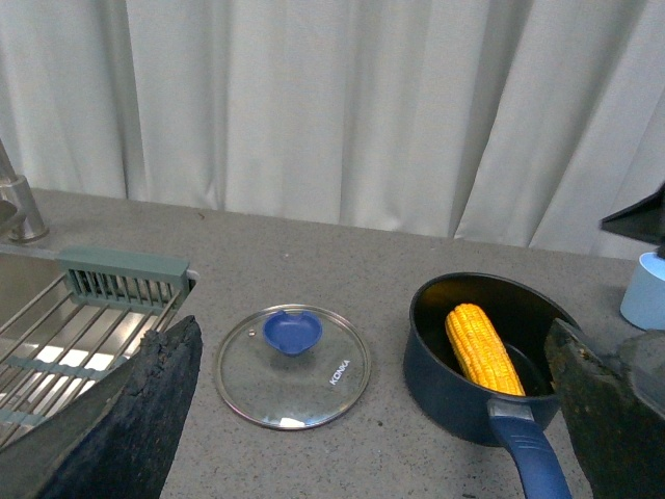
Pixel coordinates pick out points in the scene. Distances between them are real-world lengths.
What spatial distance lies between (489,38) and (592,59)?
0.456ft

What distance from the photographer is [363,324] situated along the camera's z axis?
0.52m

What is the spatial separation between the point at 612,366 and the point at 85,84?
0.77m

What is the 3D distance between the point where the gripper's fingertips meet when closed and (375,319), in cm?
43.1

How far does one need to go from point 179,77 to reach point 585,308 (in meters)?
0.68

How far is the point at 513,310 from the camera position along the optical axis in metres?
0.47

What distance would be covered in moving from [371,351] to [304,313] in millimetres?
98

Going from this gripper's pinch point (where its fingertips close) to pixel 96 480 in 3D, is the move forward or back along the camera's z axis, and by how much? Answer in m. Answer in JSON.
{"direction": "back", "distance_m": 0.039}

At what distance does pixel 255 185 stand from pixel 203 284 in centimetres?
21.3

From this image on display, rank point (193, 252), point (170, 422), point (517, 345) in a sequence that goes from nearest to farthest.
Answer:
point (170, 422)
point (517, 345)
point (193, 252)

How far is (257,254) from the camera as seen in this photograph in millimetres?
636

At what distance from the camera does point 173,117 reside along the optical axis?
65.2cm

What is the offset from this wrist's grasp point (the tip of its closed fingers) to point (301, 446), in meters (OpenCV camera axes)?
(-0.038, 0.154, 0.274)

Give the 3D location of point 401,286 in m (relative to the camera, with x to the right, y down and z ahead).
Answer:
(0.098, 0.042, 0.588)

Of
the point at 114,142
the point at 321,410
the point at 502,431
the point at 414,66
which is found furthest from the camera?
the point at 114,142

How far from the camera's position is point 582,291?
60.5 centimetres

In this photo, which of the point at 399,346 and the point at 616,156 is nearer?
the point at 399,346

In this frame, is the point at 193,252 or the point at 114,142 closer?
the point at 193,252

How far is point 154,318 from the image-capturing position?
60.0 cm

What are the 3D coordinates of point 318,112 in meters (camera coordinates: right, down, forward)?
(-0.020, -0.213, 0.613)

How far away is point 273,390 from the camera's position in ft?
1.39

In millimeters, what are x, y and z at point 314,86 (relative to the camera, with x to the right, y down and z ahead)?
(-25, -243, 592)

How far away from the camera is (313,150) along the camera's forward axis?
64.9cm

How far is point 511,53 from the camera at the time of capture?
21.78 inches

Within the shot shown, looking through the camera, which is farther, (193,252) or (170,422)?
(193,252)

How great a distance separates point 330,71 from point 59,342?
524mm

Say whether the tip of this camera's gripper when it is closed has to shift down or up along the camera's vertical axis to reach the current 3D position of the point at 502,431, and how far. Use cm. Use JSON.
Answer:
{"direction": "down", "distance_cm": 11.1}
